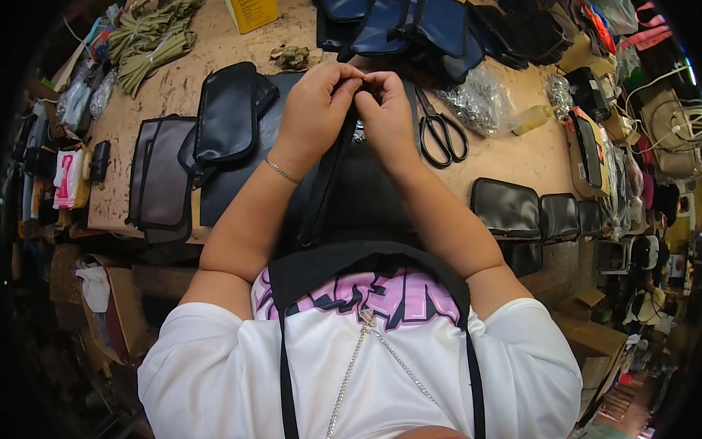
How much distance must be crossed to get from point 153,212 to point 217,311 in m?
0.289

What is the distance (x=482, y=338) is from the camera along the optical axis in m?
0.180

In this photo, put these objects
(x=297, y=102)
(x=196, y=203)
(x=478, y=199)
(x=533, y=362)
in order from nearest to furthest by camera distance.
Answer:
(x=533, y=362), (x=297, y=102), (x=196, y=203), (x=478, y=199)

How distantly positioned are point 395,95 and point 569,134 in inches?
27.65

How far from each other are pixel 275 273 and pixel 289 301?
0.155ft

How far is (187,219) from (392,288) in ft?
1.299

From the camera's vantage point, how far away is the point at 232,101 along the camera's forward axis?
0.366 m

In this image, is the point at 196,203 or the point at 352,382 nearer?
the point at 352,382

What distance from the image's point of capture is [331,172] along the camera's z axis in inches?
10.87

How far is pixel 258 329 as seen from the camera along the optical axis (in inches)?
7.11

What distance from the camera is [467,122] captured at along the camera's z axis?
0.429m

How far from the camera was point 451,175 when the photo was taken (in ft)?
1.431

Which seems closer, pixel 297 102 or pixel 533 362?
pixel 533 362

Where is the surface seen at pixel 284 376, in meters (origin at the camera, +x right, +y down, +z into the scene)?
(-0.054, 0.125, 0.153)

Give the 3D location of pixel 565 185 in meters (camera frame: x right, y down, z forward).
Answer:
(0.630, -0.102, 0.476)

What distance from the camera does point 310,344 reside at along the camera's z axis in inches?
7.20

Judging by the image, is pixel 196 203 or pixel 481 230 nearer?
pixel 481 230

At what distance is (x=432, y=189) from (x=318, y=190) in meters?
0.137

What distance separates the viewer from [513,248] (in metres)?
0.688

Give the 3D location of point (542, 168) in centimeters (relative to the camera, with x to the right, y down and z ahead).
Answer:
(51.1, -13.9, 46.9)

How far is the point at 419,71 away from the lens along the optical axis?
43.1 cm

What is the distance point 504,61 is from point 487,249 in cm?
56.3

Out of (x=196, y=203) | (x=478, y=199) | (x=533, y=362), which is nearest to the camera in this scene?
(x=533, y=362)
